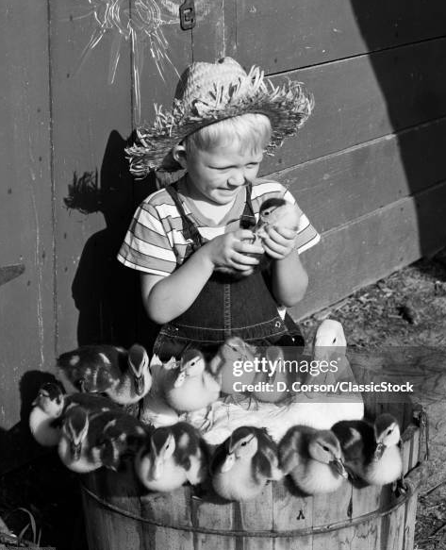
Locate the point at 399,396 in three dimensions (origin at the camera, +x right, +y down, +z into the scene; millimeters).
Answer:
(562, 388, 3250)

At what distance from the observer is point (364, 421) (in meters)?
2.84

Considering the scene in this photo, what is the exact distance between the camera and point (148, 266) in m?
3.38

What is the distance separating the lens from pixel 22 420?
360cm

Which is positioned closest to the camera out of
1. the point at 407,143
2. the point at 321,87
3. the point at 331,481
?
the point at 331,481

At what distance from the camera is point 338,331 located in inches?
129

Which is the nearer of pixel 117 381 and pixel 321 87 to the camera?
pixel 117 381

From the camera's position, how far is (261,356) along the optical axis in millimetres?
3310

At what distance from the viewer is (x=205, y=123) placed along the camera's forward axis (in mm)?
3115

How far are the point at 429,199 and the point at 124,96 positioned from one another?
8.74ft

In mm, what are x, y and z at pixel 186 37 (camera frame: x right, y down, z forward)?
(-132, -854, 3671)

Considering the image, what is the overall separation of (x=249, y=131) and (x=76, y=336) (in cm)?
105

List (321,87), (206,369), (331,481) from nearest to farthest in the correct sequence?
(331,481)
(206,369)
(321,87)

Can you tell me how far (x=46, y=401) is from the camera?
9.97 feet

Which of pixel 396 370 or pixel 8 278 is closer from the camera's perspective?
pixel 8 278

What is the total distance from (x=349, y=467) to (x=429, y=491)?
1.26 meters

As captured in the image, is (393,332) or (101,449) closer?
(101,449)

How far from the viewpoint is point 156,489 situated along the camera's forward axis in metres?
2.66

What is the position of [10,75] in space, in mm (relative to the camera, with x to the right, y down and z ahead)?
(-652, -611, 3138)

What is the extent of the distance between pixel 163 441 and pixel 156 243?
2.99 ft

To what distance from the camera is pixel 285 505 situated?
269 centimetres

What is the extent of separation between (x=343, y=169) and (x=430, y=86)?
84 cm

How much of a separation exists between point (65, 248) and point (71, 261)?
0.06m
